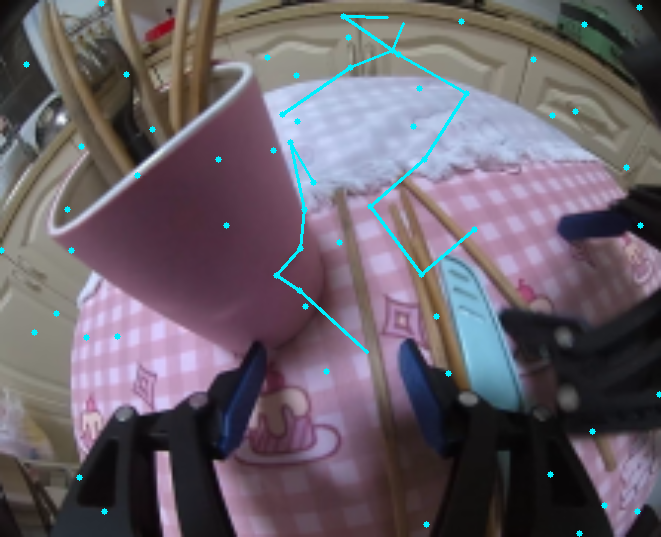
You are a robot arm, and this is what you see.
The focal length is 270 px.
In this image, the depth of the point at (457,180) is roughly seventeen centimetres.
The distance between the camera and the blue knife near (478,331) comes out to eleven centimetres.
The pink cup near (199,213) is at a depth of five centimetres.
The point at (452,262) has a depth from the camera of fourteen centimetres.
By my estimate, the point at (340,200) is seventeen centimetres from the camera.
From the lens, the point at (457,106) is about twenty-one centimetres away.
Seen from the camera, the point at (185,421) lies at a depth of six centimetres.
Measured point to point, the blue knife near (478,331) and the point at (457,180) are eleven centimetres apart.
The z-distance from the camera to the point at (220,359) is thirteen centimetres.
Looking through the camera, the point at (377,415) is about eleven centimetres away.
